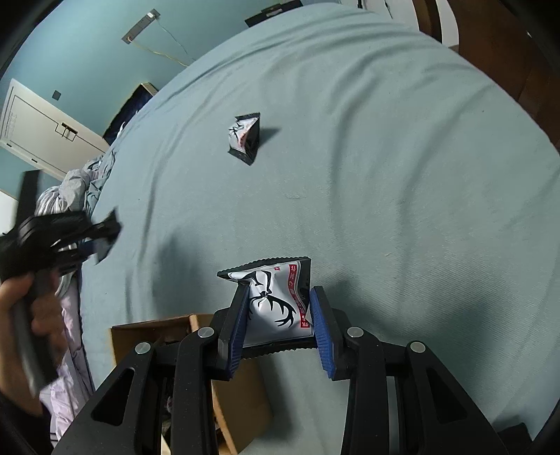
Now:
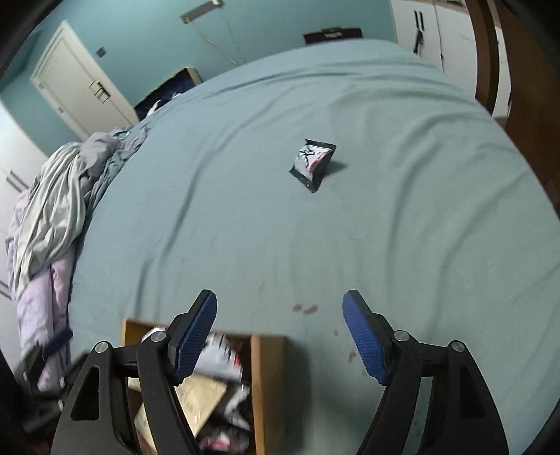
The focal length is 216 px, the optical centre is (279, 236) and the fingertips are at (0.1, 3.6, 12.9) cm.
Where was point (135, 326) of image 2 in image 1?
[122, 330]
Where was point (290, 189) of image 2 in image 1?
[230, 168]
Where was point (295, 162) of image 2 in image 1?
[230, 141]
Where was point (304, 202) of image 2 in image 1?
[243, 177]
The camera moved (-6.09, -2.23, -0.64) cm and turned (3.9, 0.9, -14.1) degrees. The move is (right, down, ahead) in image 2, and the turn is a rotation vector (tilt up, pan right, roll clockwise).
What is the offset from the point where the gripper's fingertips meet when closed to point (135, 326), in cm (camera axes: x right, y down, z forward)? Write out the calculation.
Same point in image 1: (122, 330)
Lens distortion: too large to triangulate
Estimated depth ~ 20.2 cm
Right of the camera ~ -17.5 cm
Down from the camera ~ 10.8 cm
From the fingertips = (right, down, depth) - fingertips = (-17.5, 10.8, 20.2) - (0.1, 3.6, 12.9) = (-17.6, 7.2, 7.3) cm
Between the fingers? no
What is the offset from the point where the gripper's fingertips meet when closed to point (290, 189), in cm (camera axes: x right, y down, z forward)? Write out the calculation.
Same point in image 1: (230, 168)
Lens distortion: small
Corrected for the turn = (230, 168) rotated by (-3.9, -0.9, 14.1) degrees = (243, 173)
Disparity in x = 243 - 290 = -47 px
Pixels from centre = 243 - 279 = -36 px
Depth = (focal length * move right - pixels from centre * move ahead) / disparity = (216 * (-6.09) - (-36) * (-0.64)) / (-47) = (-1315.44 - 23.04) / (-47) = -1338.48 / (-47) = 28.5 cm
Right of the camera ~ 1.4 cm
Down from the camera ~ -6.4 cm
From the fingertips = (right, down, depth) - fingertips = (1.4, -6.4, 28.5) - (0.1, 3.6, 12.9) = (1.3, -10.0, 15.6) cm
Between the fingers? no
